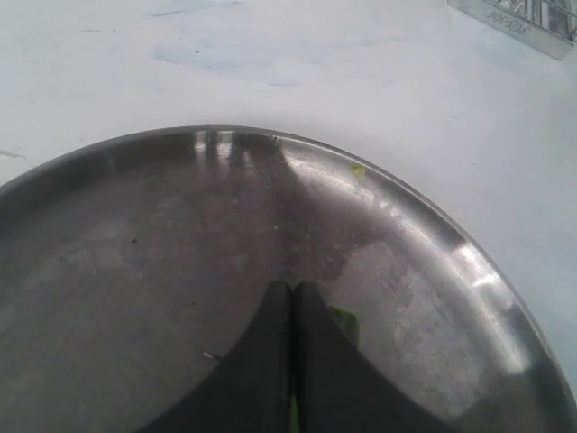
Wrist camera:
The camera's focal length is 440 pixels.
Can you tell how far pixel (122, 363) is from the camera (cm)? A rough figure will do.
Around 16 centimetres.

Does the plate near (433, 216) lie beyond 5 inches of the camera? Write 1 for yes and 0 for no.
1

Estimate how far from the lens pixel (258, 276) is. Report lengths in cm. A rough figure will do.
It's 19 centimetres away.

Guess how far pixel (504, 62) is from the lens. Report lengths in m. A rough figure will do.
I'd estimate 0.32 metres.

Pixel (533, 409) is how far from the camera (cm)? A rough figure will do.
19 centimetres from the camera.

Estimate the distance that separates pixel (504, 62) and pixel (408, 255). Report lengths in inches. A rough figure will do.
About 7 inches, straight-line.

